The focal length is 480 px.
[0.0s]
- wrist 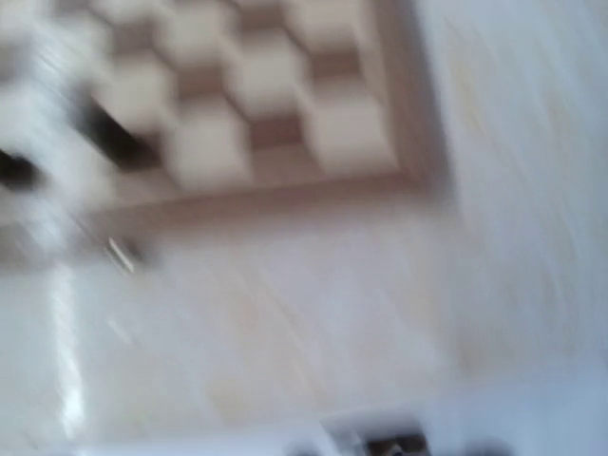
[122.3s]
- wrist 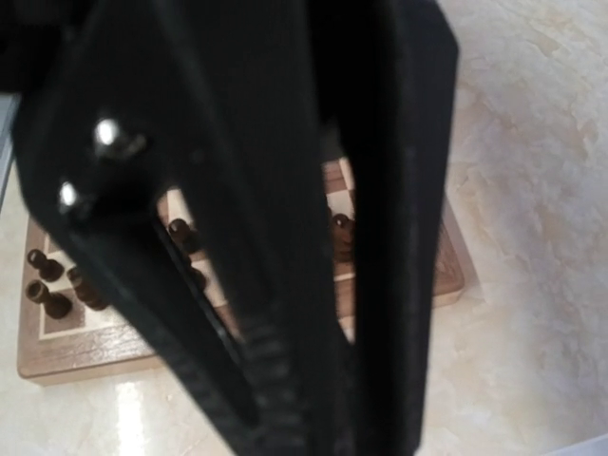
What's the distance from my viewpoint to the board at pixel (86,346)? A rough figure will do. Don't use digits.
two hundred eighty-three millimetres

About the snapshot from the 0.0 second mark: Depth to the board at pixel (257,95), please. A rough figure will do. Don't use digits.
two hundred nine millimetres

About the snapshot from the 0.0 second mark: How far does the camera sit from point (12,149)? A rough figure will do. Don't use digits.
two hundred three millimetres

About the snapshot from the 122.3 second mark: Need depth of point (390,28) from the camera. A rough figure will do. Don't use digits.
sixty-nine millimetres

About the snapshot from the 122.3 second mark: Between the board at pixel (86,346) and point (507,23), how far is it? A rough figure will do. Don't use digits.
four hundred sixty-one millimetres

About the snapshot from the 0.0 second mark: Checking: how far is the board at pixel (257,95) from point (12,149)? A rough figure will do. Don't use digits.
one hundred sixteen millimetres

